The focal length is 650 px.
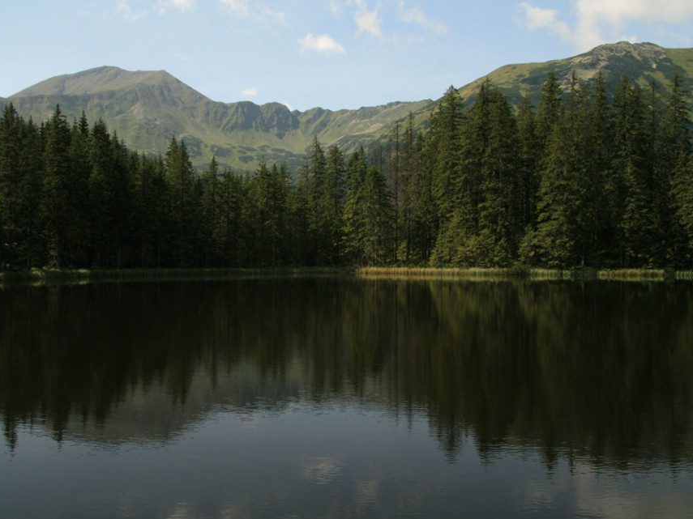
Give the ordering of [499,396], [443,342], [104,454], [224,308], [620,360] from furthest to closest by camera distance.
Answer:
[224,308] > [443,342] > [620,360] > [499,396] > [104,454]

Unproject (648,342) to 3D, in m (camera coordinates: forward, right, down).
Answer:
(28.04, 13.03, 3.57)

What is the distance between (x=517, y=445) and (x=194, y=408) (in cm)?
850

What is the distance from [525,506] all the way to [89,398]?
12626 mm

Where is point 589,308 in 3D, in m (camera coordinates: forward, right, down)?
(41.31, 15.44, 3.15)

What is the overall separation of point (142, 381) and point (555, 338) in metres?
18.1

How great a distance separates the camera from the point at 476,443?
46.9 feet

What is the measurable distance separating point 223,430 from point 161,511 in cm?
459

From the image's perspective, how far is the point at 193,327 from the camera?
111ft

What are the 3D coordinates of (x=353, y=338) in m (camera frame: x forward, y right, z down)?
(30.02, 0.34, 3.68)

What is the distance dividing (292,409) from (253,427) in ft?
6.65

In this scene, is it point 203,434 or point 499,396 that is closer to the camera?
point 203,434

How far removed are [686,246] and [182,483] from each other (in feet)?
263

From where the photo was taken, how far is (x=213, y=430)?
606 inches

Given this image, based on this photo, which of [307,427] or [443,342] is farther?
[443,342]

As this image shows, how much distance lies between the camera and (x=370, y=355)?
25.7 m

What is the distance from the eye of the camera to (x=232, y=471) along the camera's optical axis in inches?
496

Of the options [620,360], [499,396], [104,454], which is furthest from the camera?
[620,360]

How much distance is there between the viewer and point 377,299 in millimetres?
51702

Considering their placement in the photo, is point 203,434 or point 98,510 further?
point 203,434

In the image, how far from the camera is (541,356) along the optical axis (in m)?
24.6

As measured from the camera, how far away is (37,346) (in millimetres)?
27442

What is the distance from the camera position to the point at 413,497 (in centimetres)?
1126
